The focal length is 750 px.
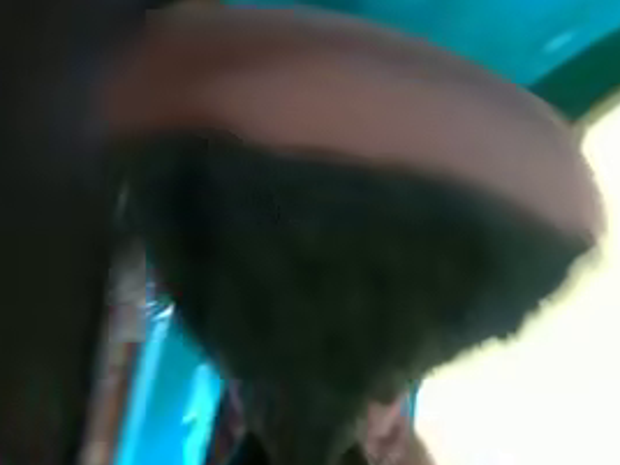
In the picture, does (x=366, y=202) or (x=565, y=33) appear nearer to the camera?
(x=366, y=202)

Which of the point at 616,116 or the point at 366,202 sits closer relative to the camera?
the point at 366,202

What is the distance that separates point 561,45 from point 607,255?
0.167 feet

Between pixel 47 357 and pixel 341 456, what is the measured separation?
0.137 m

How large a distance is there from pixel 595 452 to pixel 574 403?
0.73 inches

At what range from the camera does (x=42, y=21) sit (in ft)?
0.505

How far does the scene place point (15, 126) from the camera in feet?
0.545

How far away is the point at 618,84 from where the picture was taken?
15.3cm

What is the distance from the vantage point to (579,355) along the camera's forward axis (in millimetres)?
186

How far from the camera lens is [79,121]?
0.543ft

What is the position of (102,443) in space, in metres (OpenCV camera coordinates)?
(-0.059, 0.060, 0.215)

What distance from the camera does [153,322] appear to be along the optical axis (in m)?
0.193

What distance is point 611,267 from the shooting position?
17.4 centimetres

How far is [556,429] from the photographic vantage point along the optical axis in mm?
196

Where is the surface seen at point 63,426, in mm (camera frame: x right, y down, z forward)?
(-69, 55, 212)

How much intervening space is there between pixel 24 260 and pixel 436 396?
0.354 ft

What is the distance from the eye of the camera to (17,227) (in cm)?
18.0

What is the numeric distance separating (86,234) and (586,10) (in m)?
0.121

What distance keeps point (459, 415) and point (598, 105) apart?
8.5cm

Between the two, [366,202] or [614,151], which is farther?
[614,151]

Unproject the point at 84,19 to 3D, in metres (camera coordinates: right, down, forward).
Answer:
(-0.047, -0.044, 0.154)
